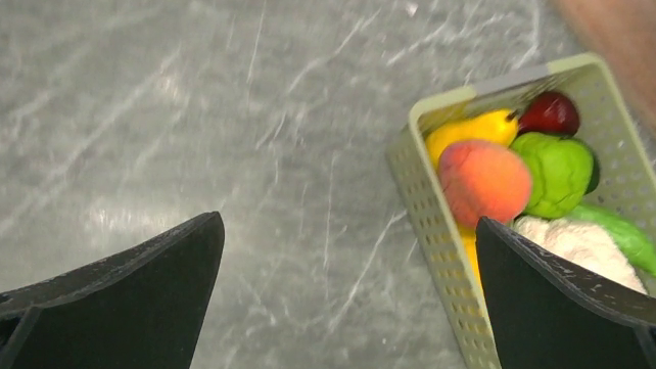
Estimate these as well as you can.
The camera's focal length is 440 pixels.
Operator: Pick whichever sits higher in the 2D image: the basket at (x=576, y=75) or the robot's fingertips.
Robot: the basket at (x=576, y=75)
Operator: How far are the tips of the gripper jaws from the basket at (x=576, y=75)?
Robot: about 34.3 cm
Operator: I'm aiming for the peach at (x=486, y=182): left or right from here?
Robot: right
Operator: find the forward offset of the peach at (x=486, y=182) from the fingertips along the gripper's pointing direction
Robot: about 9.9 cm
